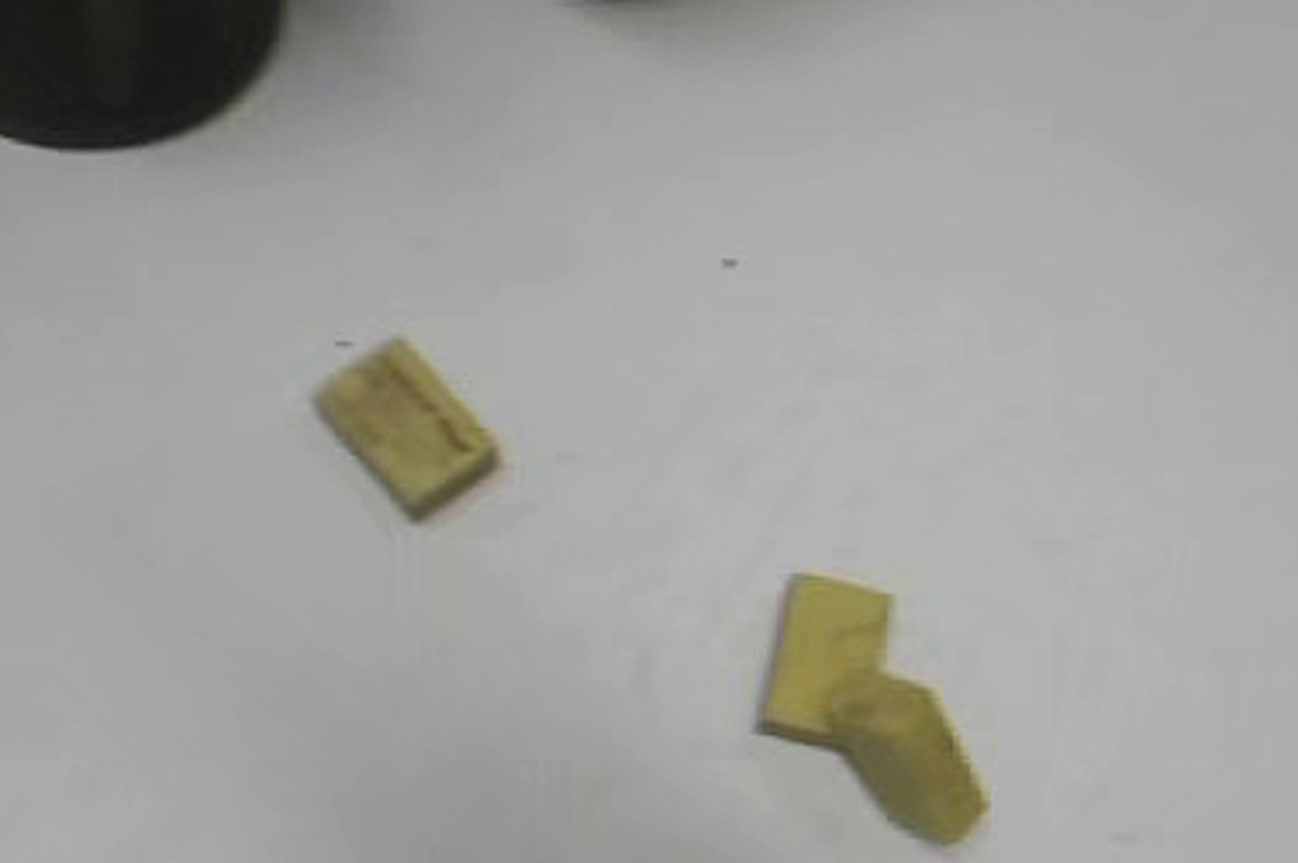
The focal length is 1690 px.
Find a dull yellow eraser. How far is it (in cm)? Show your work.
Location: (888, 723)
Edges: (856, 677), (965, 832)
Span in the image = √((965 - 856)² + (832 - 677)²) = 189 px
Real span ≈ 3.6 cm
Distance = focal length × real span / span in the image = 1690 × 3.6 / 189 = 32.2 cm
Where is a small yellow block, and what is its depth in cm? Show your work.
Location: (391, 409)
Edges: (352, 365), (462, 488)
Span in the image = √((462 - 352)² + (488 - 365)²) = 165 px
Real span ≈ 3.3 cm
Distance = focal length × real span / span in the image = 1690 × 3.3 / 165 = 33.8 cm
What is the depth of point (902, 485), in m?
0.364
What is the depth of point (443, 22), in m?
0.379
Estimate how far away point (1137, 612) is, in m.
0.366
